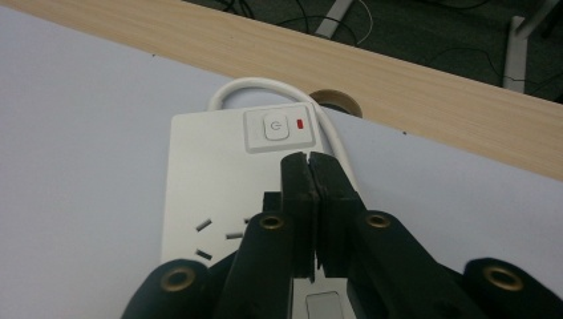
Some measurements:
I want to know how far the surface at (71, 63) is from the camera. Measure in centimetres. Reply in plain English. The camera is separated from the surface at (71, 63) by 22.7 centimetres.
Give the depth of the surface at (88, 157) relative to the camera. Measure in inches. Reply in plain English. The surface at (88, 157) lies at roughly 7.3 inches from the camera.
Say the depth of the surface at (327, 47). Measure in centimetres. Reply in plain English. Measured from the camera, the surface at (327, 47) is 27.1 centimetres away.
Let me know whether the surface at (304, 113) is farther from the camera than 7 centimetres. yep
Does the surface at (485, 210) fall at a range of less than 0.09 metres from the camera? nope
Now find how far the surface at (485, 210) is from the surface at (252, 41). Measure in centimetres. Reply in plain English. The direct distance between the surface at (252, 41) and the surface at (485, 210) works out to 22.9 centimetres.
